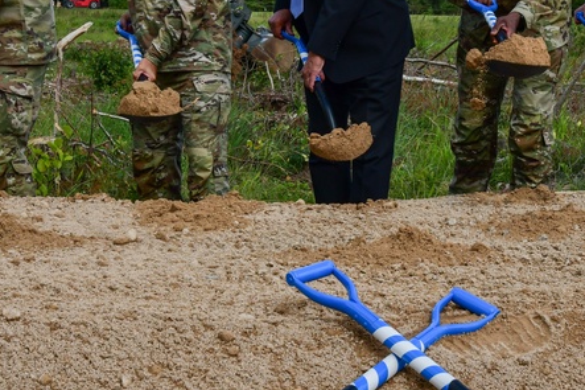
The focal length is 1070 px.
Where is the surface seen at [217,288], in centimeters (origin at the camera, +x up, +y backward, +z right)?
(-29, -331, -23)

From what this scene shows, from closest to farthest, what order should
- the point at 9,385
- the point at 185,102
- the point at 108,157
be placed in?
the point at 9,385
the point at 185,102
the point at 108,157

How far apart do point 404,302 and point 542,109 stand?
5.46 feet

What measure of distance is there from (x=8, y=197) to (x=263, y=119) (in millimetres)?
2826

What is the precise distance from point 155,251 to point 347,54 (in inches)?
51.6

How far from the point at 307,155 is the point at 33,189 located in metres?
2.27

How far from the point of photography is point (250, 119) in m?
6.99

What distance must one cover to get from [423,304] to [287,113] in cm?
417

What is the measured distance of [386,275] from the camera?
339 centimetres

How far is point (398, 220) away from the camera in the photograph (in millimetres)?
4028

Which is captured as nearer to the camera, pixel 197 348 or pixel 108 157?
pixel 197 348

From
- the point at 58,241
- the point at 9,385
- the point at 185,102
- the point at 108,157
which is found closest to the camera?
the point at 9,385

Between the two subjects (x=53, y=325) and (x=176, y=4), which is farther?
(x=176, y=4)

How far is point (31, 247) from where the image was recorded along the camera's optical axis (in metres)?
3.80

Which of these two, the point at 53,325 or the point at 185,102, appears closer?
the point at 53,325

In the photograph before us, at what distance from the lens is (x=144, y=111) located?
421 cm

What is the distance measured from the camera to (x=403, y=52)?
461 centimetres

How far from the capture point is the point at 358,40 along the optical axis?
4.51m

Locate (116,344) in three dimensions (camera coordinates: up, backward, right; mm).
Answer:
(-402, -2941, -472)

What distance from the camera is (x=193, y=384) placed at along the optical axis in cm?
284

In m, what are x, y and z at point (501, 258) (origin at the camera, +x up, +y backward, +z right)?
(-0.21, -3.54, 0.69)

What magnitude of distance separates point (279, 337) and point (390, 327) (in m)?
0.31

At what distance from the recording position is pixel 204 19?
451 cm
